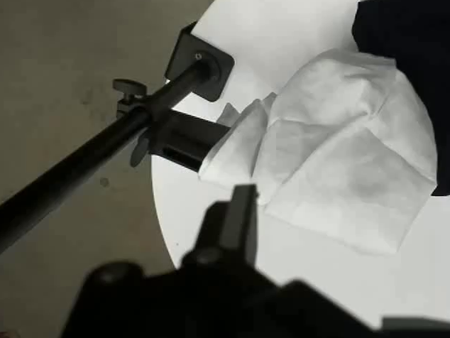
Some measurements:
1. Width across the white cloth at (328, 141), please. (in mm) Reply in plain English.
The span of the white cloth at (328, 141) from edge to edge is 210 millimeters.
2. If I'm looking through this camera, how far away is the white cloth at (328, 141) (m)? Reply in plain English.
The white cloth at (328, 141) is at a depth of 0.534 meters.
